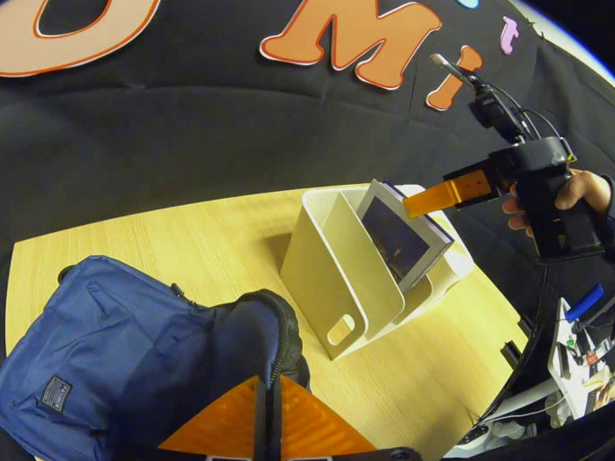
The spot at pixel [36, 341] lies at roughly 0.19 m from the camera.
Measured from the camera, the spot at pixel [194, 224] is 0.56 m away.
In camera coordinates, the spot at pixel [260, 407] has a depth of 0.09 m.
The spot at pixel [359, 337] appears at a camera distance of 0.37 m.
The spot at pixel [388, 150] appears at a camera distance of 0.80 m.
The camera sees the spot at pixel [63, 173] at a depth of 0.34 m.
The distance between the camera and the spot at pixel [382, 382] comes out to 0.42 m.
